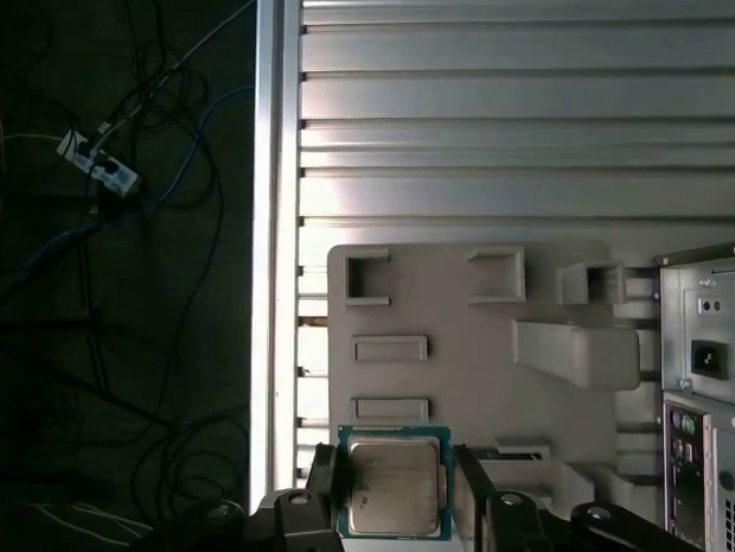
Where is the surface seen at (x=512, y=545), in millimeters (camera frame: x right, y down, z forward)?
(28, 53, 90)

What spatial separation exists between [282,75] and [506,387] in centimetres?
30.7

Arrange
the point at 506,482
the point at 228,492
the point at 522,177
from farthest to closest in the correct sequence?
the point at 228,492 > the point at 522,177 > the point at 506,482

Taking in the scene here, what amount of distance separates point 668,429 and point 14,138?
5.122 ft

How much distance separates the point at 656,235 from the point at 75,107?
1417 millimetres

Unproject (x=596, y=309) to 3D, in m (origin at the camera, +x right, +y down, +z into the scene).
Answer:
(0.175, 0.025, 0.357)

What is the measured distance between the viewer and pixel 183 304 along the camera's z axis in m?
1.223

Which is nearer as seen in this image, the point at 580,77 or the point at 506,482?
the point at 506,482

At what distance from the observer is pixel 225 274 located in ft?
4.022

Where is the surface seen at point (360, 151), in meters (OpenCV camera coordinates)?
(-0.005, -0.100, 0.379)

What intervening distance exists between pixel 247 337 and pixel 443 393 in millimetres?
937

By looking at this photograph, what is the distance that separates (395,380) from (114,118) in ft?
4.092

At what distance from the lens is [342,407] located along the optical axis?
1.176 feet

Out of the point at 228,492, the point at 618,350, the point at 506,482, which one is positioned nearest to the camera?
the point at 618,350

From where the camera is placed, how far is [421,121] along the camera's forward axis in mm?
379

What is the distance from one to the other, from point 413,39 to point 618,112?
174 mm

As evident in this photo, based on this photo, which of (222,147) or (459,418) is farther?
(222,147)

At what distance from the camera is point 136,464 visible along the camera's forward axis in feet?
3.957

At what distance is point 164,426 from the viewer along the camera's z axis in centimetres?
120.7

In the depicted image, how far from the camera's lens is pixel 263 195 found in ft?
1.238

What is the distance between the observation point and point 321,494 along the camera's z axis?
117 mm

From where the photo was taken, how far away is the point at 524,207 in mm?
371

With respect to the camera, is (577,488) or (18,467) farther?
(18,467)
